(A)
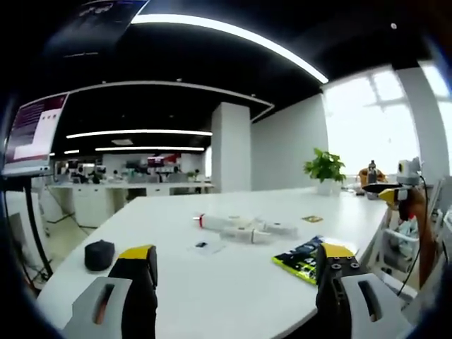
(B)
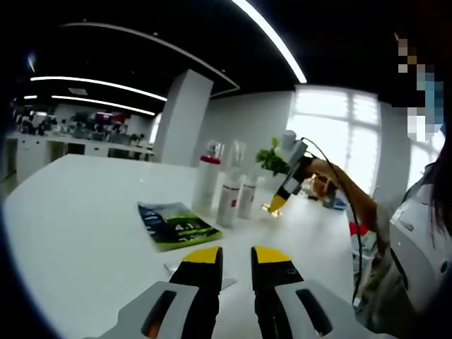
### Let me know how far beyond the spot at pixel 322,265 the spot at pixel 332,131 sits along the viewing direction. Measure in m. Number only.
1.77

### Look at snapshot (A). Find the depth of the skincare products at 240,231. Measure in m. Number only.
0.32

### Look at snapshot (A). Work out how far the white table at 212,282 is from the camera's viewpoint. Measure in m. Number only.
0.18

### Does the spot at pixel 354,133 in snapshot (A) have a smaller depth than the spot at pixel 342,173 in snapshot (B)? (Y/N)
N.

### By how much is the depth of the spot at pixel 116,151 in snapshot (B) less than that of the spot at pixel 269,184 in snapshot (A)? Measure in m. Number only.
1.52

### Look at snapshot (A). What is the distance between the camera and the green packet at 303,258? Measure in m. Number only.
0.22

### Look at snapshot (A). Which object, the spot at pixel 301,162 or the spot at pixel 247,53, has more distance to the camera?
spot at pixel 301,162

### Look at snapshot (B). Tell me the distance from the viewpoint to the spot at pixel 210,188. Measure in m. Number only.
0.33

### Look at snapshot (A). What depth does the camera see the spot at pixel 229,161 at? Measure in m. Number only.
3.13

